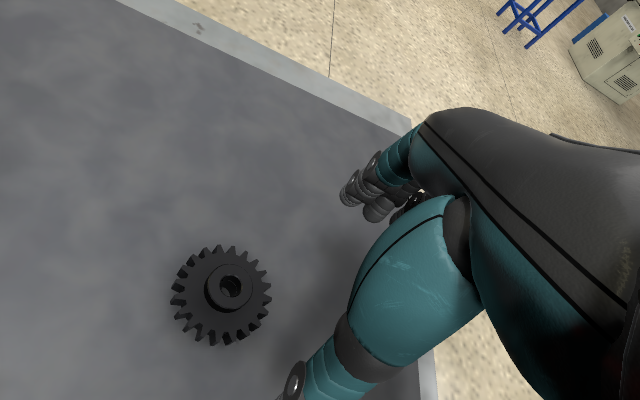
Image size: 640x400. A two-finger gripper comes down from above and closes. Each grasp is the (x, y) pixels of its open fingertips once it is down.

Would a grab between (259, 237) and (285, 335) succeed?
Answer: No

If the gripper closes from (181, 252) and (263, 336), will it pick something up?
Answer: Yes

